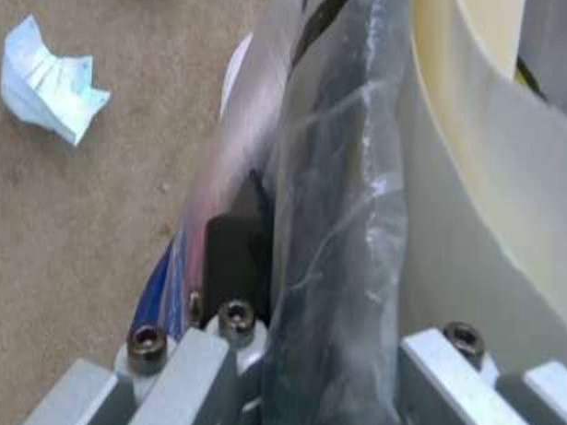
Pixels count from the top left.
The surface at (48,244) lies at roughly 43.7 cm from the camera.
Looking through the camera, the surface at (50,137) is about 47.0 cm away.
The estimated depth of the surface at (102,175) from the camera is 48.2 cm.
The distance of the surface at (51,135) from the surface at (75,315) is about 15.7 cm.
